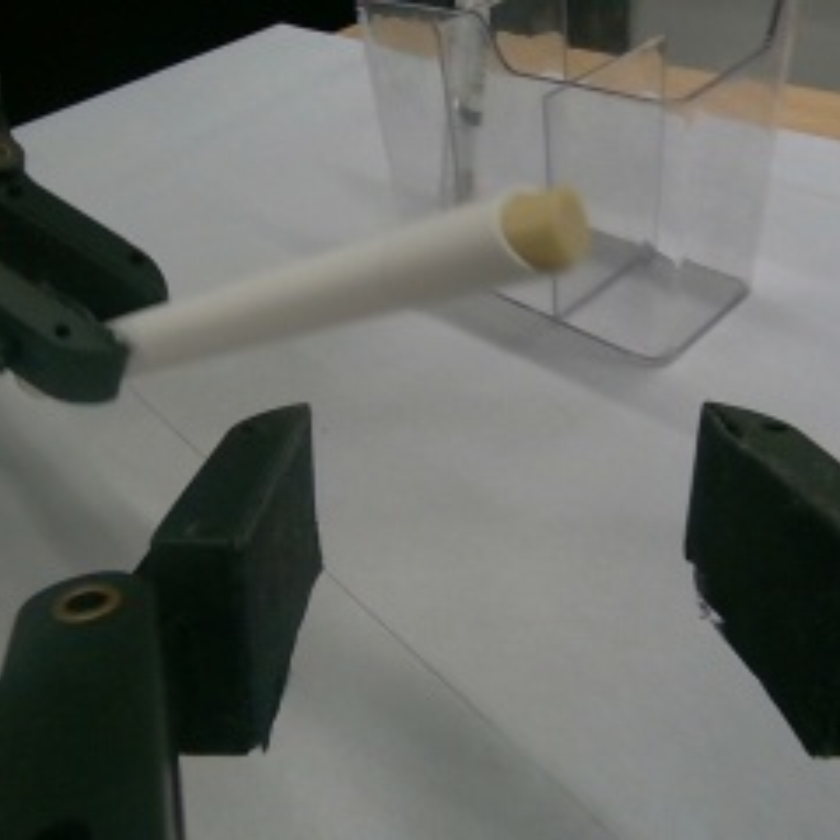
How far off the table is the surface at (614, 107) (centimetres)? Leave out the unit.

8.3

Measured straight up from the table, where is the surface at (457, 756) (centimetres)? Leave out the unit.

0.0

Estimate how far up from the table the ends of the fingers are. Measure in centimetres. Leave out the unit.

8.3

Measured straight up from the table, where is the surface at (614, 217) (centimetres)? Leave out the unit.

5.0

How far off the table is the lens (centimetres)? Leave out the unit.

16.5

